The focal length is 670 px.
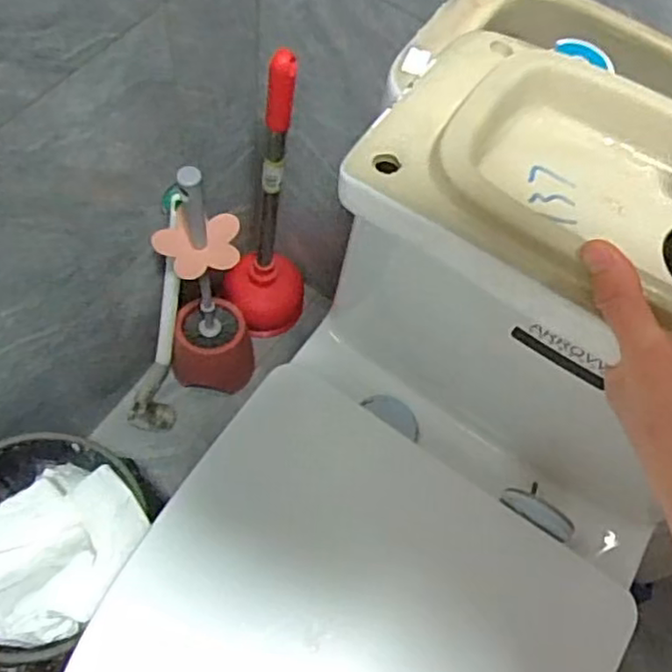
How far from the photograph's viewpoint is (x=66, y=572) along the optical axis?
65.9 centimetres

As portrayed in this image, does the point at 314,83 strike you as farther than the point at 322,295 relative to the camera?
No

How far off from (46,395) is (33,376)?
2.21 inches

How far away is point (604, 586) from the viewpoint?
58.1 cm

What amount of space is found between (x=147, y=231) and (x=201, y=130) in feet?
0.44

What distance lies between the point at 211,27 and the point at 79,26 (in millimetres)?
182

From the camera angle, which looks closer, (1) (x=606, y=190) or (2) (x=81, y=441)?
(1) (x=606, y=190)

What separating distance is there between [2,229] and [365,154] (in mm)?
404

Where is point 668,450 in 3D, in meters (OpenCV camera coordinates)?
(0.132, 0.046, 0.266)

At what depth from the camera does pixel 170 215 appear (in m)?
0.81

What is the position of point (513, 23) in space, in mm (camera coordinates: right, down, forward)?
(128, -226, 483)

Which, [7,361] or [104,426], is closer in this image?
[7,361]

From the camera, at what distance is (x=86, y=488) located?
716 millimetres

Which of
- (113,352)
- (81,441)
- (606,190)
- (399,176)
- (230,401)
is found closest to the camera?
(399,176)

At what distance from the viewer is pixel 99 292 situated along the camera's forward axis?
0.79 m

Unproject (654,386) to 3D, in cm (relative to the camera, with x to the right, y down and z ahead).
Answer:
(13.1, 2.1, 27.6)

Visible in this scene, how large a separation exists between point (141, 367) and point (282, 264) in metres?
0.27

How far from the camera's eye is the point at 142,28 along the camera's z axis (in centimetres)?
59.5

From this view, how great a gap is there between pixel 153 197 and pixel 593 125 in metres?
0.53

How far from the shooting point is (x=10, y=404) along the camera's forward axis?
75.2 centimetres

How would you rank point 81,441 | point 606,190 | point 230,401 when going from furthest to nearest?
1. point 230,401
2. point 81,441
3. point 606,190

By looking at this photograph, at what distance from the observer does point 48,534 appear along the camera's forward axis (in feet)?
2.29

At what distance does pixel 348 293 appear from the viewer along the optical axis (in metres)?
0.68
